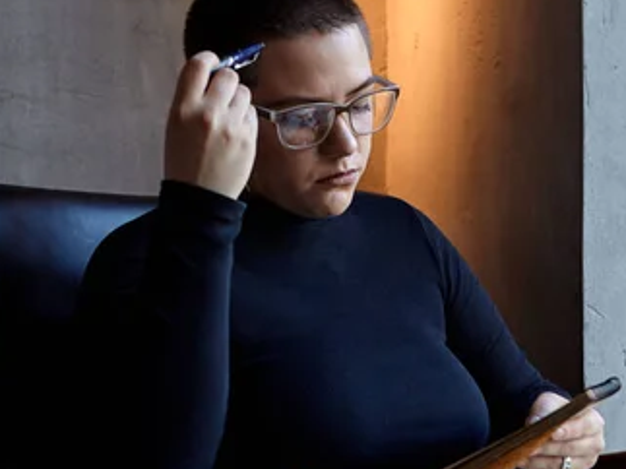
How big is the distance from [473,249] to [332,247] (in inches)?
27.1

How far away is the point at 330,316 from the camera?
133 cm

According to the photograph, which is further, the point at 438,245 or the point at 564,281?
the point at 564,281

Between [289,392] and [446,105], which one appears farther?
[446,105]

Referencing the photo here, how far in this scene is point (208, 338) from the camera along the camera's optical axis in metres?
1.13

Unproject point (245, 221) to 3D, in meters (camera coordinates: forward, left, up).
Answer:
(1.39, 0.07, 0.01)

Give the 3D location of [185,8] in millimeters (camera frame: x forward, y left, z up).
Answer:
(2093, 201, 356)

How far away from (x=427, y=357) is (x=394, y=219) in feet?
0.67

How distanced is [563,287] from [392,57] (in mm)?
670

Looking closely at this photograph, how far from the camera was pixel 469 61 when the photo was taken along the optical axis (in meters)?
2.07

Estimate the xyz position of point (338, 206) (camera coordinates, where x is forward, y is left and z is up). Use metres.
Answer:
(1.38, -0.03, 0.03)

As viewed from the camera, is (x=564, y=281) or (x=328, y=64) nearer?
(x=328, y=64)

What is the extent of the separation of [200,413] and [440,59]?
1.15m

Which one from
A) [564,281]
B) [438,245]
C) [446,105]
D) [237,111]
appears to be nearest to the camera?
[237,111]

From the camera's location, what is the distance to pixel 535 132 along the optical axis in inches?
73.9

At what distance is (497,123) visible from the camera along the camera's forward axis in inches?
78.2

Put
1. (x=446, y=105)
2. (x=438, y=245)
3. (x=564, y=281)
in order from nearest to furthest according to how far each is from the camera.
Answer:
(x=438, y=245), (x=564, y=281), (x=446, y=105)

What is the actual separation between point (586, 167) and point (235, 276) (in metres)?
0.64

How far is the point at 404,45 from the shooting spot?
2273mm

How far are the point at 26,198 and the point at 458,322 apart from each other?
0.50 meters

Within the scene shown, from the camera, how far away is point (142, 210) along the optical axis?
1575 mm

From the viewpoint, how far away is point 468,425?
1355 mm

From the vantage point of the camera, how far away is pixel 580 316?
1.75 metres
